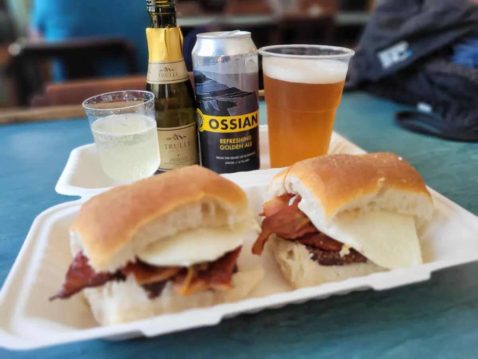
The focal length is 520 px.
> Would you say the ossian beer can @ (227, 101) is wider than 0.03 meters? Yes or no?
Yes
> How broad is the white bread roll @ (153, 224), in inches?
3.9 inches or so.
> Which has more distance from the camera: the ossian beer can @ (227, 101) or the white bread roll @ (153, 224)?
The ossian beer can, it's more distant.
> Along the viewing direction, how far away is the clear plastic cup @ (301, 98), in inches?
It's roughly 20.5 inches from the lens.
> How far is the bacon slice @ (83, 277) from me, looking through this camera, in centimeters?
Estimated at 37.1 centimeters.
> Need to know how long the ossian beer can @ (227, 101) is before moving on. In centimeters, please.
It's about 13.7 centimeters long.
